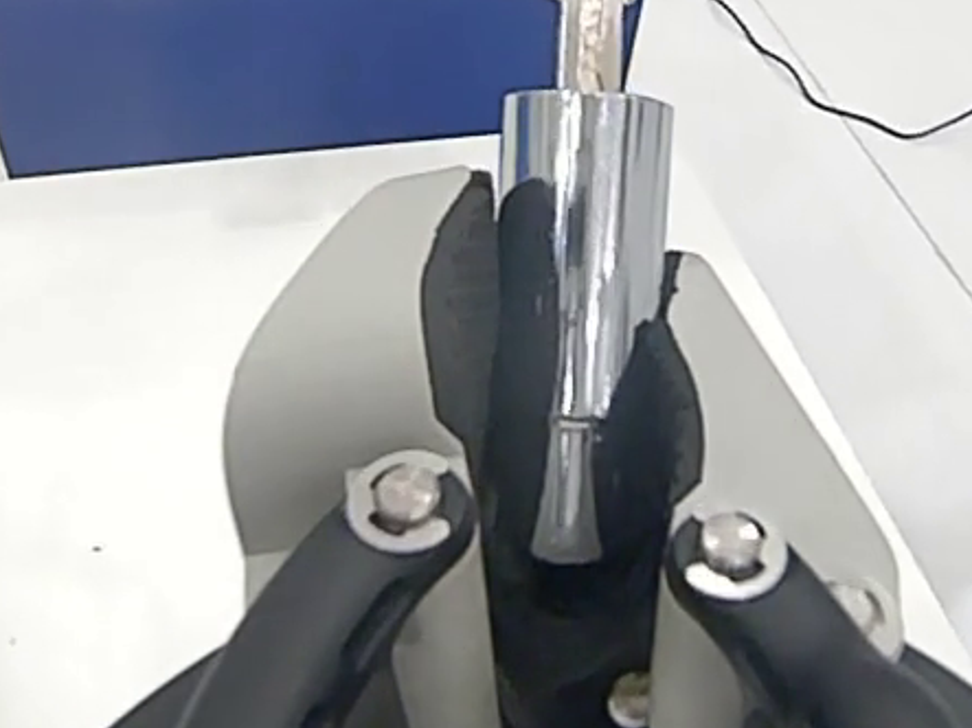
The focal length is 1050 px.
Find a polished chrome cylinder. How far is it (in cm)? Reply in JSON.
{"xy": [604, 152], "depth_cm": 10.9}
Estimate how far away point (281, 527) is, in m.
0.092
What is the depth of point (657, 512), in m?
0.104
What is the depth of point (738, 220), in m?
1.580
